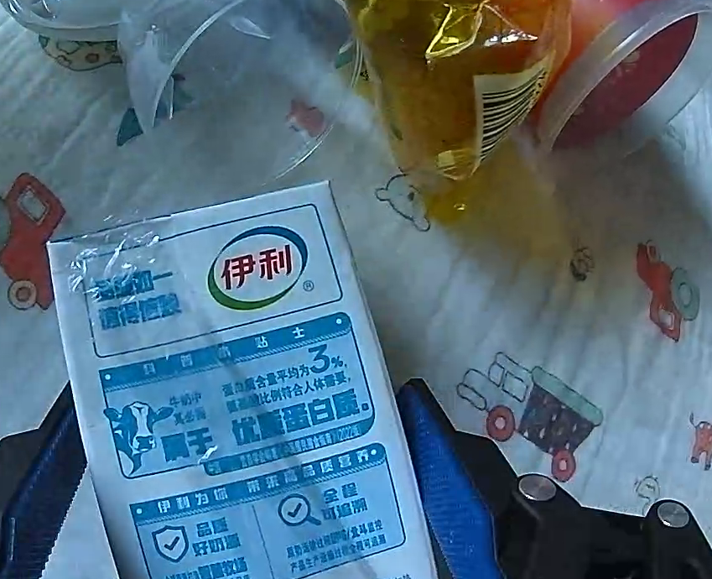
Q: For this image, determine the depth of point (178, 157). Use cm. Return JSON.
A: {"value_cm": 14.7}
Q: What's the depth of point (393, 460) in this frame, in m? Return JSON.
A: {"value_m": 0.094}
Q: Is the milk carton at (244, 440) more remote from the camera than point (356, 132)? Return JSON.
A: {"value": false}
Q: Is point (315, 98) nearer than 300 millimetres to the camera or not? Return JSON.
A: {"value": true}
